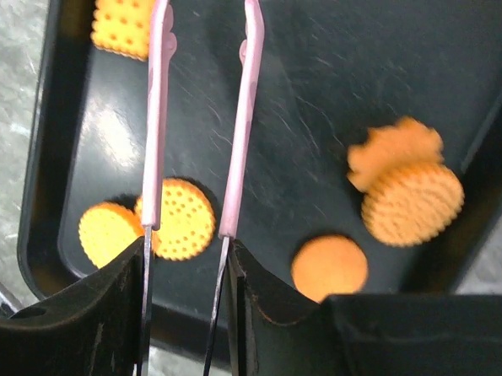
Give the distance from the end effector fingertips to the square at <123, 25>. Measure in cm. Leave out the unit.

12.0

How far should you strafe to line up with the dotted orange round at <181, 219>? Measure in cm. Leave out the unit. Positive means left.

+0.7

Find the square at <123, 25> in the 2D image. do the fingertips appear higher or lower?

lower

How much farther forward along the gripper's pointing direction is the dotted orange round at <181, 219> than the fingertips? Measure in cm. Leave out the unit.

4.6

